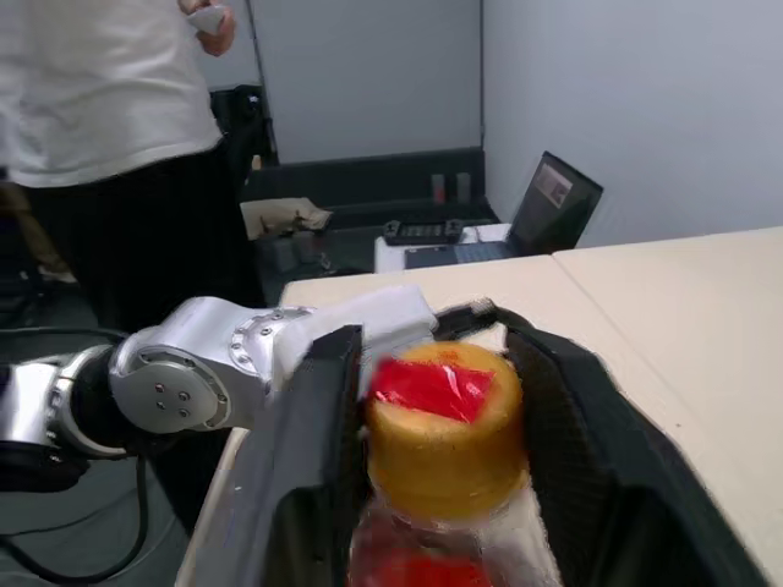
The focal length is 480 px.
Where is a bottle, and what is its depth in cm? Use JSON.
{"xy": [447, 519], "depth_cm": 8.3}
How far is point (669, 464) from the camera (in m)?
0.06
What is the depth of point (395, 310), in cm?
12.7
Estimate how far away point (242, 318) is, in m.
0.24
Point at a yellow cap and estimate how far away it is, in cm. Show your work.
Pixel: (438, 467)
Edges: (370, 433), (522, 429)
Apparent span = sqrt((522 - 370)^2 + (433 - 429)^2) = 152 px
Real span ≈ 2.6 cm
Distance from the camera = focal length * real span / apparent span = 480 * 2.6 / 152 = 8.2 cm
